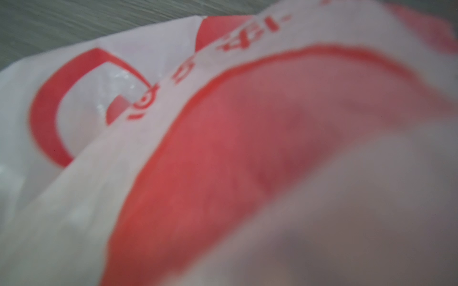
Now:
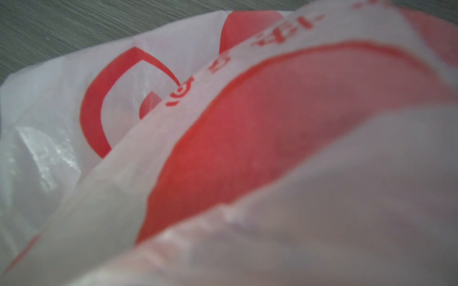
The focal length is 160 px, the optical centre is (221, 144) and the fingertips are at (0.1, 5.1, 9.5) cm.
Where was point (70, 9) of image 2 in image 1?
[31, 10]
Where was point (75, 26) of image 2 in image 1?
[38, 27]
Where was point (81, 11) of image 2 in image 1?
[44, 10]
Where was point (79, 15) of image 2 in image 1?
[43, 16]
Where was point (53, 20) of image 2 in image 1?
[17, 23]
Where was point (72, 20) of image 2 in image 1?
[36, 21]
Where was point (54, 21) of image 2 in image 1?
[18, 24]
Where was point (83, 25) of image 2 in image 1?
[48, 26]
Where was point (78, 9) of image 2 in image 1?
[41, 10]
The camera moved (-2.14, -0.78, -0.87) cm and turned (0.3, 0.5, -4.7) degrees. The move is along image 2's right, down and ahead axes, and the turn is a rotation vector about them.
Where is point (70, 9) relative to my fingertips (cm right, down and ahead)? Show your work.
In image 1: (31, 10)
Lens distortion: small
Without the rotation = (31, 10) rotated by (-0.3, -0.5, 4.7) degrees = (40, -5)
Disparity in x = 40 − 70 = -30 px
Pixels from centre = 40 − 221 = -181 px
Depth = (focal length × move right − pixels from centre × move ahead) / disparity = (160 × (-2.14) − (-181) × (-0.87)) / (-30) = (-342.4 − 157.47) / (-30) = -499.87 / (-30) = 16.7 cm
Right of the camera ≈ -15.8 cm
Down from the camera ≈ -13.2 cm
From the fingertips = (right, down, depth) − fingertips = (-15.8, -13.2, 16.7) − (0.1, 5.1, 9.5) = (-15.9, -18.3, 7.2) cm
If I closed now, would that point be between the fingertips? no
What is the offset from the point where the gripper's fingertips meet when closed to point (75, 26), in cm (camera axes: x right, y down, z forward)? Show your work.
In image 1: (38, 27)
Lens distortion: small
Without the rotation = (38, 27) rotated by (-0.3, -0.5, 4.7) degrees = (46, 12)
Disparity in x = 46 − 75 = -29 px
Pixels from centre = 46 − 221 = -175 px
Depth = (focal length × move right − pixels from centre × move ahead) / disparity = (160 × (-2.14) − (-175) × (-0.87)) / (-29) = (-342.4 − 152.25) / (-29) = -494.65 / (-29) = 17.1 cm
Right of the camera ≈ -15.6 cm
Down from the camera ≈ -11.8 cm
From the fingertips = (right, down, depth) − fingertips = (-15.6, -11.8, 17.1) − (0.1, 5.1, 9.5) = (-15.7, -16.9, 7.6) cm
If I closed now, would that point be between the fingertips? no
